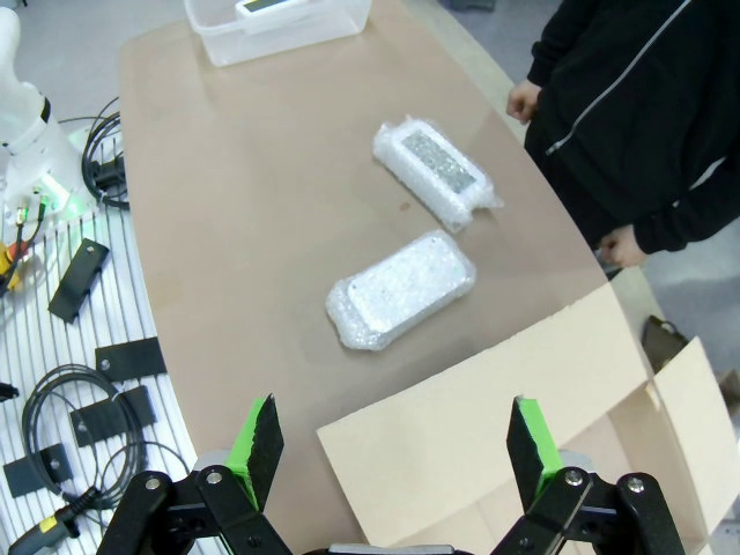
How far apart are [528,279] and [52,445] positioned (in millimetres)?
779

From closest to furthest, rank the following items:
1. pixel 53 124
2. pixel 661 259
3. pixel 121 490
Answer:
1. pixel 121 490
2. pixel 53 124
3. pixel 661 259

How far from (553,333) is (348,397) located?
232 millimetres

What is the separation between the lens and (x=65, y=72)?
1722 mm

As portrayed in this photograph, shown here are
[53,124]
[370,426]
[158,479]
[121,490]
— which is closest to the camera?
[158,479]

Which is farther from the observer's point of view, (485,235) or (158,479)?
(485,235)

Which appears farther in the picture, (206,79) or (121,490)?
(206,79)

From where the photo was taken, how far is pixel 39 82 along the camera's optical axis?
66.19 inches

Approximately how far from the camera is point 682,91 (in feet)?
1.41

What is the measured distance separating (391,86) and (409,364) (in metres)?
0.46

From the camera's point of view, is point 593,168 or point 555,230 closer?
point 555,230

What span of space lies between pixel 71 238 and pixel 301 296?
0.51m

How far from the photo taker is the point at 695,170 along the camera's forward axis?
1.606 feet

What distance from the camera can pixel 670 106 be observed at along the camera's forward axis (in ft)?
1.50

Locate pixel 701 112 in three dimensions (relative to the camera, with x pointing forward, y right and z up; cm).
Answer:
(43.0, 47.9, 25.3)

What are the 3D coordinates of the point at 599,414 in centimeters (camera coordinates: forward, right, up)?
(37.1, 23.4, -12.9)

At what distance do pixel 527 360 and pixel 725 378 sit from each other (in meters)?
1.67

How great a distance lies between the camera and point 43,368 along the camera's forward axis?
0.55 metres

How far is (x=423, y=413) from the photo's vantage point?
1.124 ft

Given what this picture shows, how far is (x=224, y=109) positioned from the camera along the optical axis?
1.952 ft

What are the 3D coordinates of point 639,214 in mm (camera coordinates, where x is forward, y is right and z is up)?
(628, 478, 130)

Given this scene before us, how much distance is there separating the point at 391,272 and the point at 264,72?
43.6cm

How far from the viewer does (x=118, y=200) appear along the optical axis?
2.173 ft
